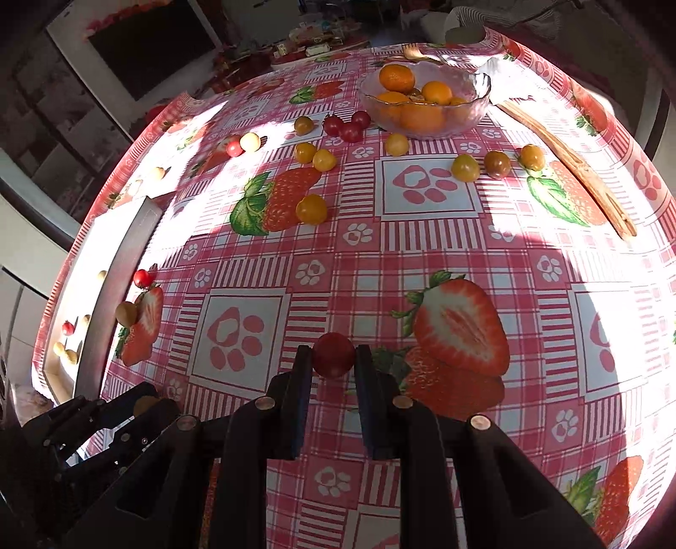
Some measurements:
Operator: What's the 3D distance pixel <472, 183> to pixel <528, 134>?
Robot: Approx. 11.9 cm
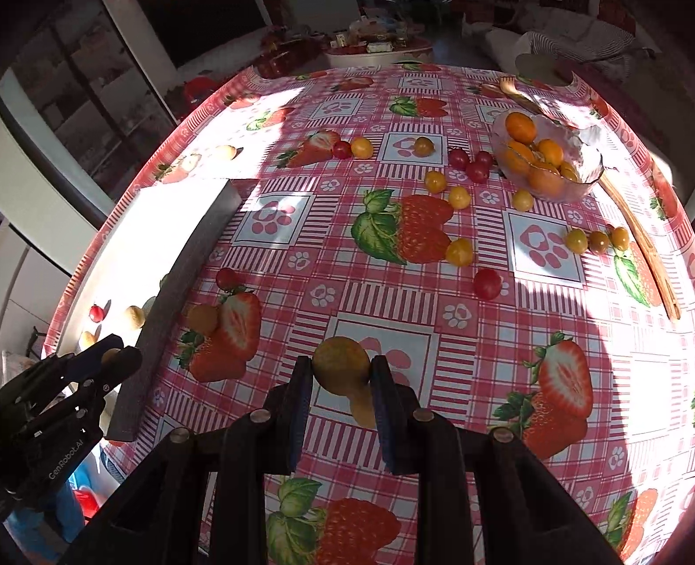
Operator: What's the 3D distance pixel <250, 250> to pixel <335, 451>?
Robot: Approx. 18.3 cm
